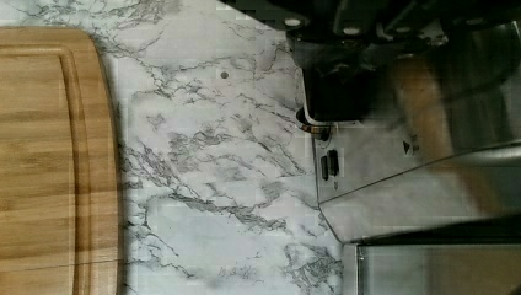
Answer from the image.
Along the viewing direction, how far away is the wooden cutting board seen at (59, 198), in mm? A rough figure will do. approximately 241 mm
